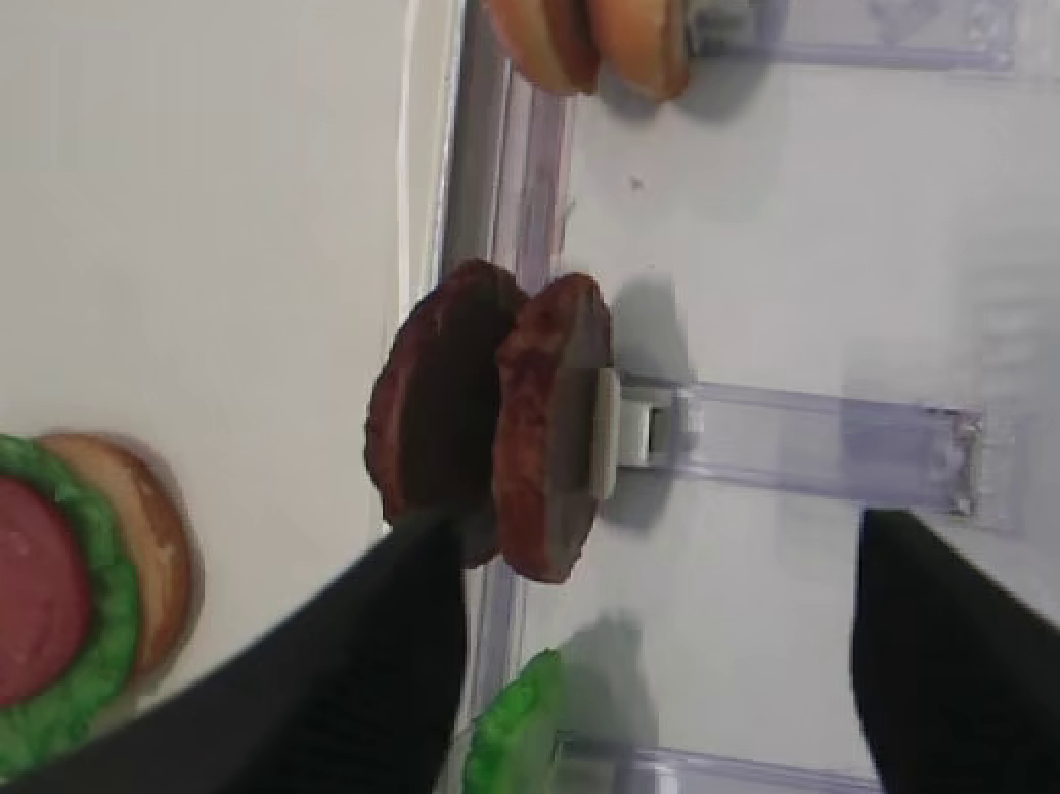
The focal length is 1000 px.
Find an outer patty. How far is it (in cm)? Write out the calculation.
Pixel: (43, 565)
Edges: (46, 500), (46, 686)
Size in pixels = 686 - 500 = 186 px
Real size ≈ 6.3 cm
Distance from the camera = focal length * real size / size in pixels = 1000 * 6.3 / 186 = 33.9 cm
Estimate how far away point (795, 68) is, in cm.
33.8
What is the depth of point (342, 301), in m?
0.360
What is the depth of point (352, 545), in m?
0.358
